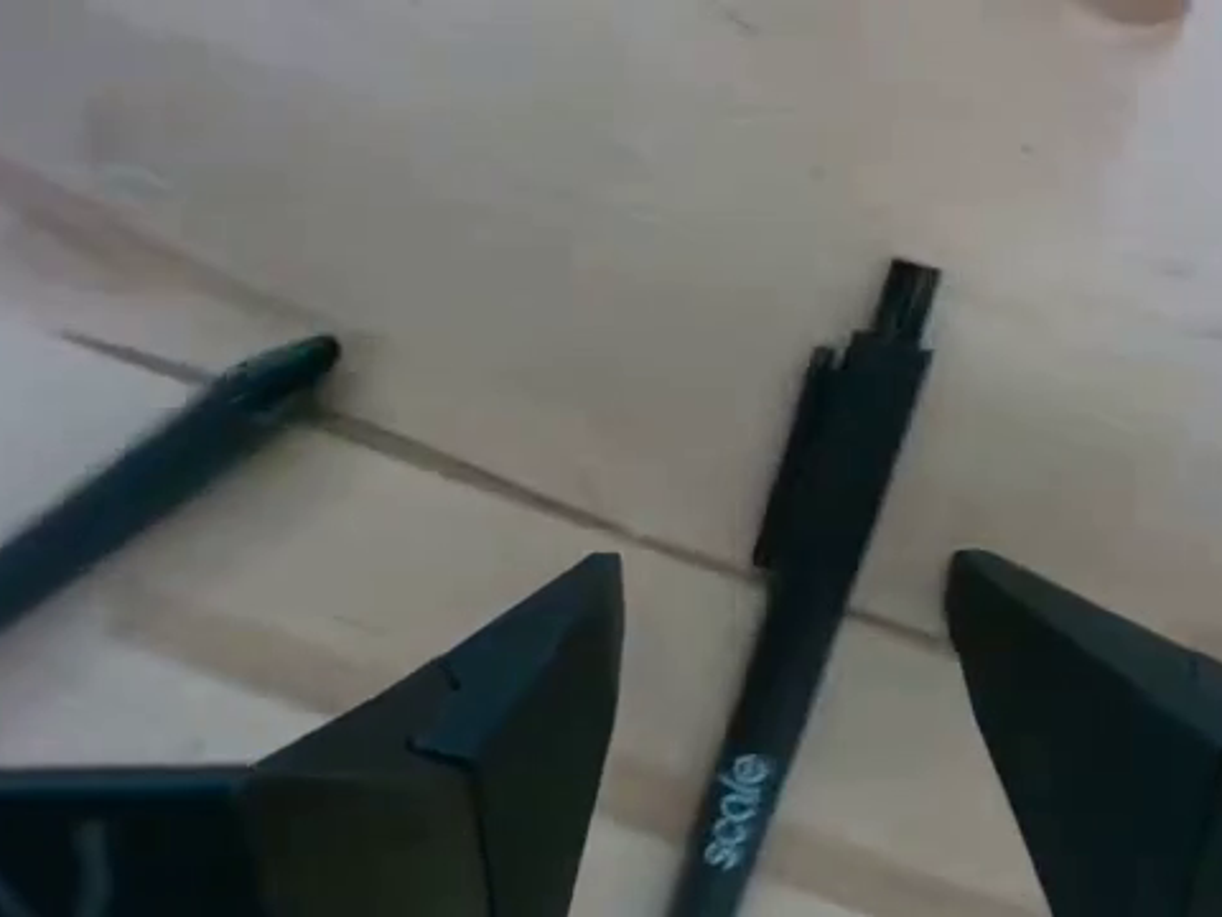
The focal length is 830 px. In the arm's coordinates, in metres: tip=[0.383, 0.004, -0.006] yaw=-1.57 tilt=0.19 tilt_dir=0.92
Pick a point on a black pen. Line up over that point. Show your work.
Black pen: at (813, 546)
Spot straight below the gripper: (814, 597)
Offset right in the image ≈ -0.001 m
Offset up in the image ≈ 0.008 m
Image right, in the arm's axes = (cos(yaw), sin(yaw)) = (cos(-1.57), sin(-1.57)) = (0.001, -1.000)
Image up, in the arm's axes = (-sin(yaw), cos(yaw)) = (1.000, 0.001)
Move = offset right · image right + offset up · image up = -0.001 · (0.001, -1.000) + 0.008 · (1.000, 0.001) = (0.008, 0.001) m
New position = tip + move = (0.383, 0.004) + (0.008, 0.001) = (0.391, 0.005) m
Distance to move = √(0.008² + 0.001²) = 0.008 m
Lined up to begin with (within 0.02 m)? 0.008 < 0.02, so yes
